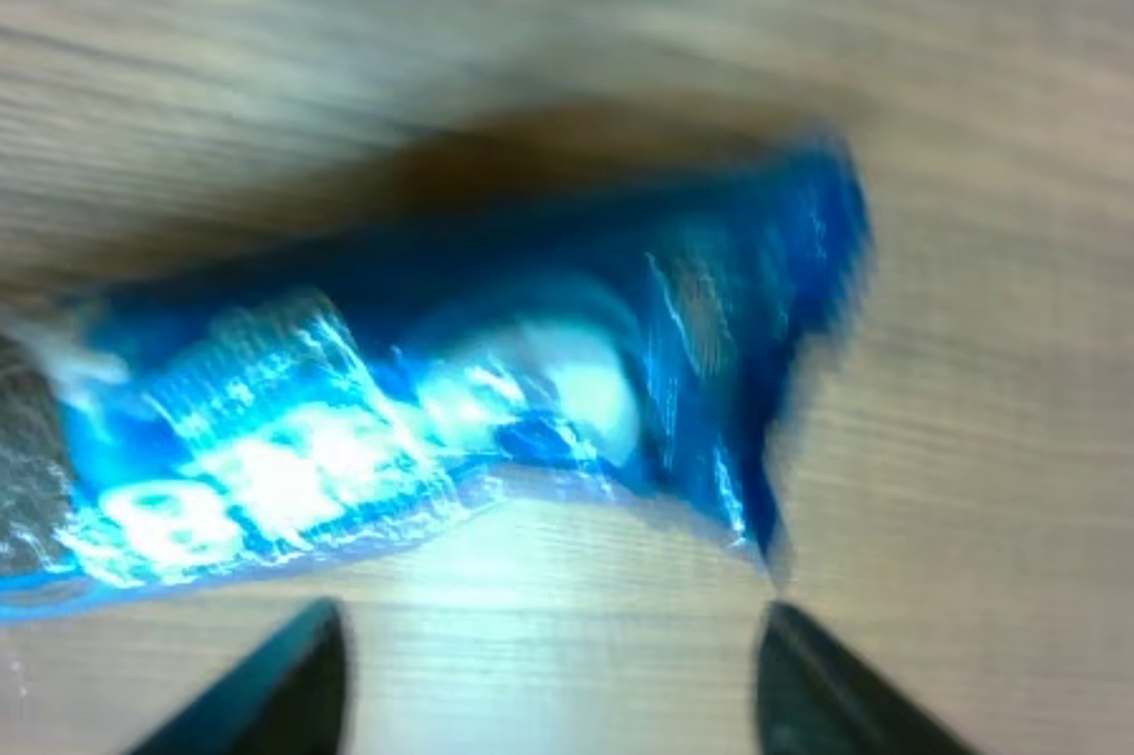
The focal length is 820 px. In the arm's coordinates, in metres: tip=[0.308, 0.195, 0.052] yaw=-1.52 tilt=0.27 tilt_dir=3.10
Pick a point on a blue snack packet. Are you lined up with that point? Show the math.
Blue snack packet: at (238, 420)
Going straight down, the gripper lands at: (558, 329)
Offset right in the picture ≈ -0.044 m
Offset up in the picture ≈ 0.008 m (measured in the arm's xy plane; from this camera angle, the point appears below the landing spot)
Picture right, in the arm's axes = (cos(yaw), sin(yaw)) = (cos(-1.52), sin(-1.52)) = (0.051, -0.999)
Picture up, in the arm's axes = (-sin(yaw), cos(yaw)) = (0.999, 0.051)
Move = offset right × picture right + offset up × picture up = -0.044 × (0.051, -0.999) + 0.008 × (0.999, 0.051) = (0.006, 0.044) m
Target = tip + move = (0.308, 0.195) + (0.006, 0.044) = (0.314, 0.239) m
Distance to move = √(0.006² + 0.044²) = 0.044 m
Lined up (within 0.02 m)? 0.044 ≥ 0.02, so no
